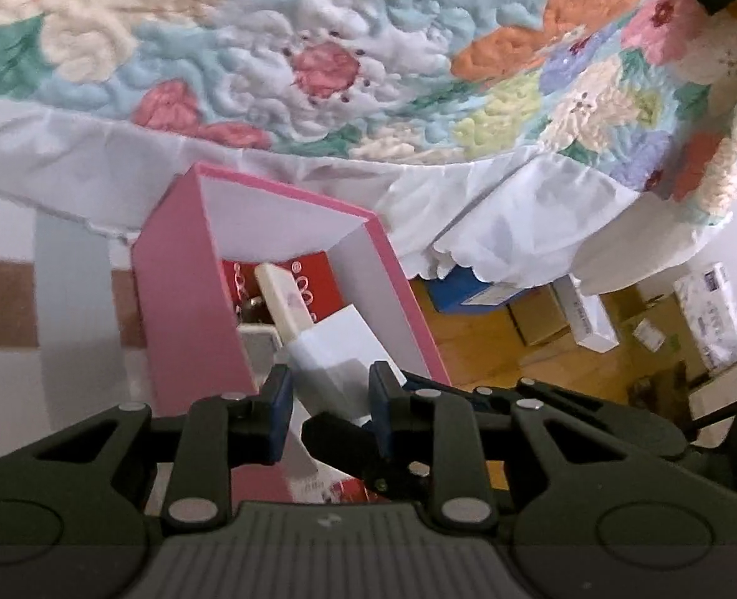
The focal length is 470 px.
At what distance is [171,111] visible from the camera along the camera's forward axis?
0.278 meters

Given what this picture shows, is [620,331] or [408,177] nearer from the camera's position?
[408,177]

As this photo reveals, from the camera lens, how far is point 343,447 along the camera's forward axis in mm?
153

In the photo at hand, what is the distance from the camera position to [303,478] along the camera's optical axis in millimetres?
313

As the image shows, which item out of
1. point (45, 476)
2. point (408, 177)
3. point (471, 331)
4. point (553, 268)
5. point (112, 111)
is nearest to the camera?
point (45, 476)

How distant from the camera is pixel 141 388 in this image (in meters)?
0.306

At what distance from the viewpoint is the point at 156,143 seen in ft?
0.959

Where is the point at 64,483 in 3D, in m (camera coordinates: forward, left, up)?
(0.059, 0.047, -0.031)

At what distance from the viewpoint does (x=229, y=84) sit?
27.2cm

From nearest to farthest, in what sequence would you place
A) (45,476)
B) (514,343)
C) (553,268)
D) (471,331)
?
(45,476), (553,268), (471,331), (514,343)

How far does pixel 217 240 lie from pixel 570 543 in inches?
14.77

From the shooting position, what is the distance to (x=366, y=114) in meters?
0.317

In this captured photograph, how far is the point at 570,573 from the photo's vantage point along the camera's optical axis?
49 millimetres

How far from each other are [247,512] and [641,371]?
1869mm

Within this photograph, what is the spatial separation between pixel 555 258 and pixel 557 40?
39.4cm

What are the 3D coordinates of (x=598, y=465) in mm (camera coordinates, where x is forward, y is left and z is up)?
(71, -41, -29)

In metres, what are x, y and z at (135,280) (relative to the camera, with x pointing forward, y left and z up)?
(0.343, 0.187, 0.014)

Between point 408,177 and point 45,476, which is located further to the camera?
point 408,177

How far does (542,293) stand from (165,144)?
726 mm

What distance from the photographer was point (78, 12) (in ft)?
0.653

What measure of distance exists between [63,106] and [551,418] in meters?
0.314

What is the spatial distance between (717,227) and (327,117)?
0.535 meters
